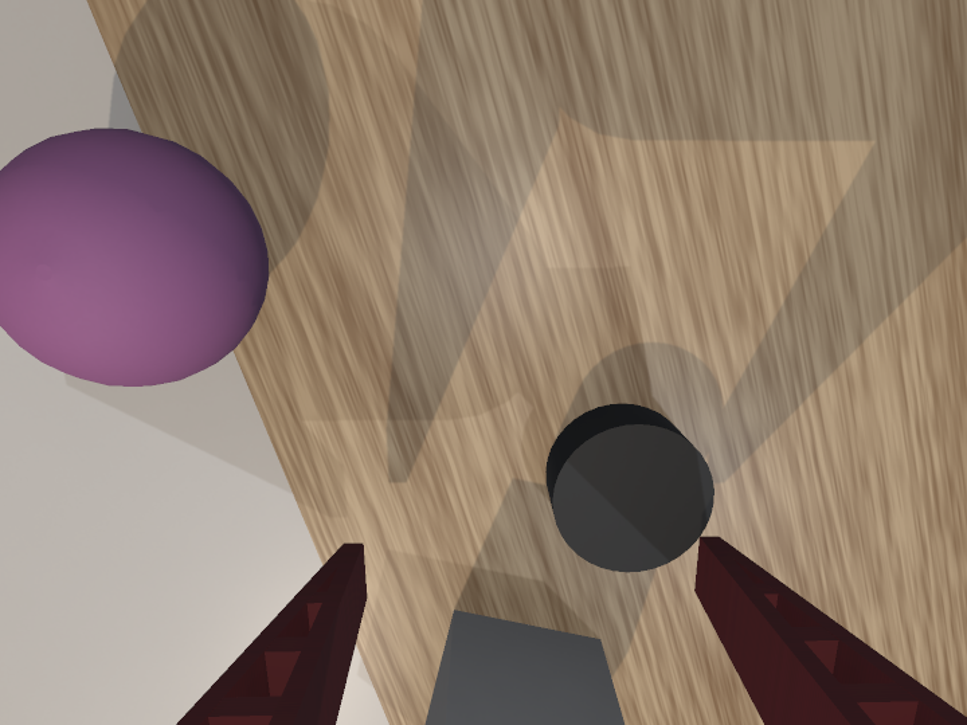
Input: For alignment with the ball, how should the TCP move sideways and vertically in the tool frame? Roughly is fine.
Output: 2 inches left, then 2 inches up
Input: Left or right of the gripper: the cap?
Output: right
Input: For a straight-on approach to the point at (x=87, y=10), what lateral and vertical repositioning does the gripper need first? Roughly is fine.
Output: 3 inches left, then 4 inches up
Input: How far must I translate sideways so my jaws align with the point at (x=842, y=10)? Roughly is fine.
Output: 2 inches right
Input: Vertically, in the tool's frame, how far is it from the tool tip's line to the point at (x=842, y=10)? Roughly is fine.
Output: 4 inches up
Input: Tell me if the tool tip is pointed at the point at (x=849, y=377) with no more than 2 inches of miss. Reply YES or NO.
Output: NO
